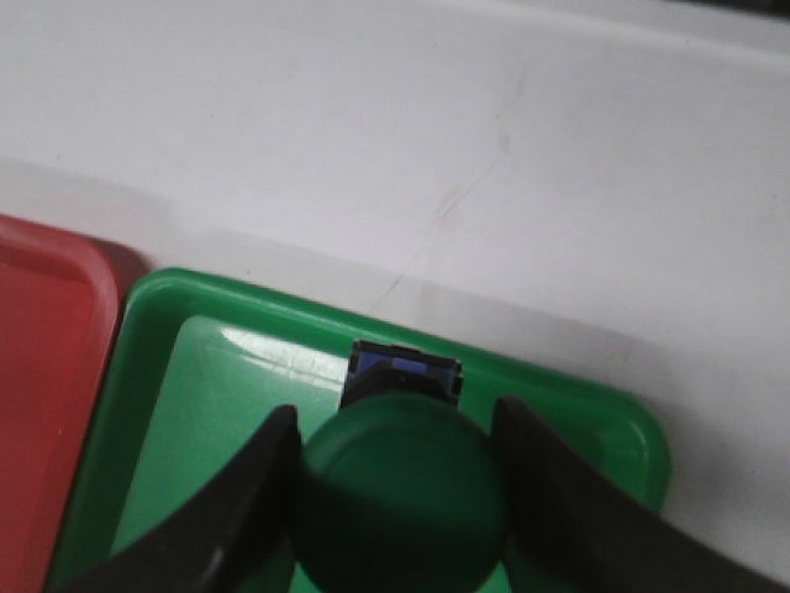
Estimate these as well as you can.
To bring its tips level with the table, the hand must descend 0.17m.
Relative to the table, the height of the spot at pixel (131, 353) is 0.02m.
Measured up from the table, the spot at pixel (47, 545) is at 0.03m.
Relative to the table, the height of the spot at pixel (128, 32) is 0.00m.
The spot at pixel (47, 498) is 0.03m above the table.
